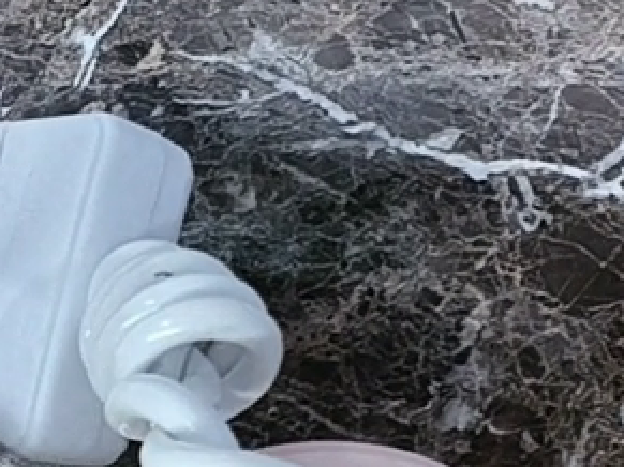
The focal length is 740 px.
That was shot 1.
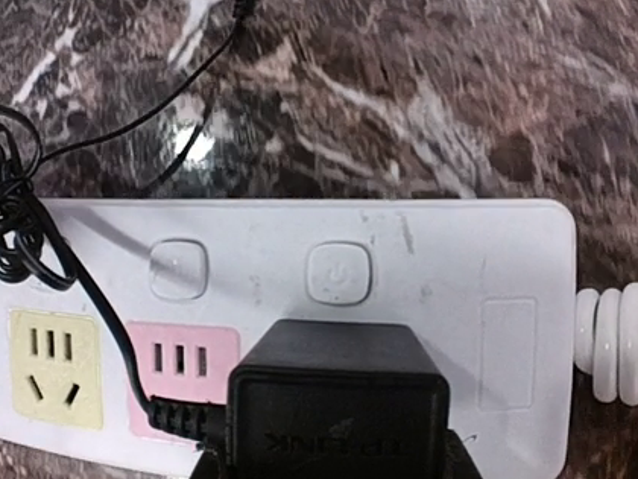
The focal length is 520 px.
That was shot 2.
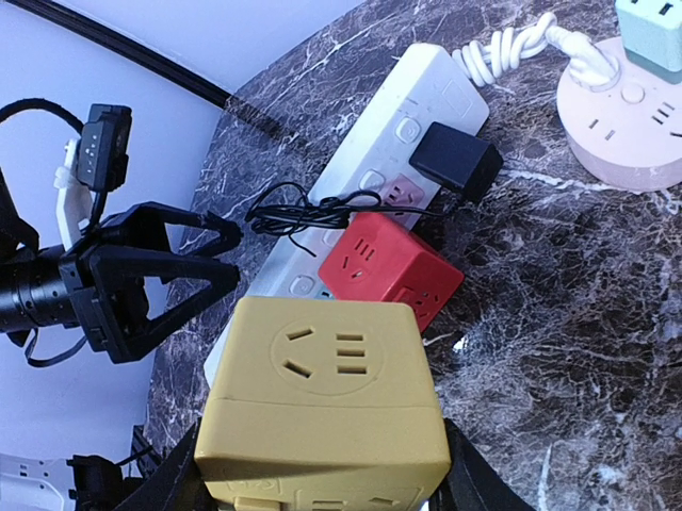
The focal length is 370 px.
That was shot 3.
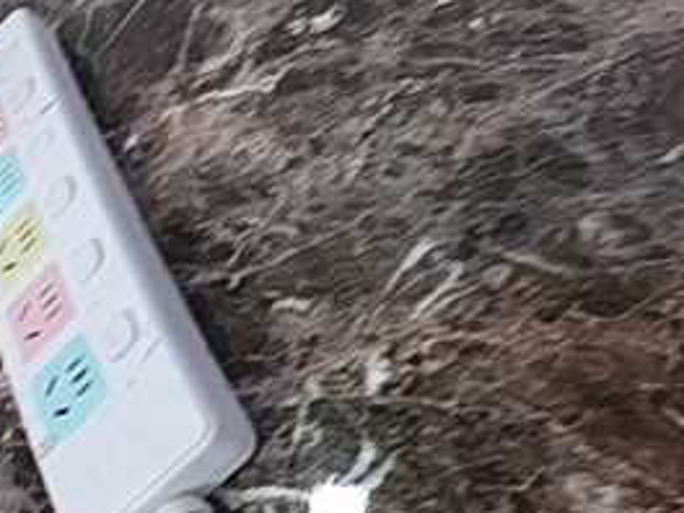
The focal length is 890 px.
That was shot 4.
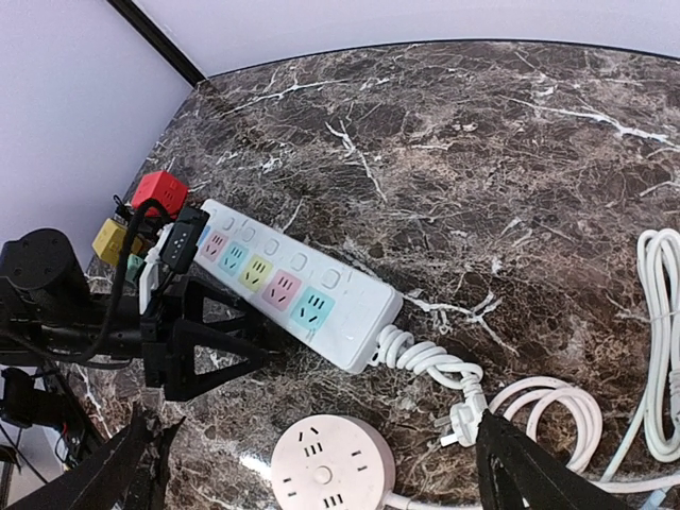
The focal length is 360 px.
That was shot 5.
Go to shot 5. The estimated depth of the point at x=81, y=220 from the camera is 64.8 centimetres.
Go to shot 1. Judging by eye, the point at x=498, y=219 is 23.9 centimetres from the camera.
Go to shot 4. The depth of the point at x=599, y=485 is 25.0 centimetres.
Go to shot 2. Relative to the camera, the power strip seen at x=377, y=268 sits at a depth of 12.6 centimetres.
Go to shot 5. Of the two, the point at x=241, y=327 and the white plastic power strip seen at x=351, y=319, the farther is the point at x=241, y=327.
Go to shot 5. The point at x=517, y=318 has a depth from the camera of 26.2 centimetres.
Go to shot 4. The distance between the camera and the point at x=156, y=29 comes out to 43.9 centimetres.
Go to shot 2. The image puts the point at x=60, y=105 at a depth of 17.9 centimetres.
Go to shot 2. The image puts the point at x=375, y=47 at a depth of 16.6 centimetres.
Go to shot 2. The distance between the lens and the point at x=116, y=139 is 17.4 centimetres.
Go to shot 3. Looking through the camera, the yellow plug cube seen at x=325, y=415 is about 7.7 centimetres away.
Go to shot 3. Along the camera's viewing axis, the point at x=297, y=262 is 23.5 centimetres out.
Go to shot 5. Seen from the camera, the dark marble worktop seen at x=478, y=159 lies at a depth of 33.9 centimetres.
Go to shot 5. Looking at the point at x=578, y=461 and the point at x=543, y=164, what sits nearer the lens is the point at x=578, y=461.
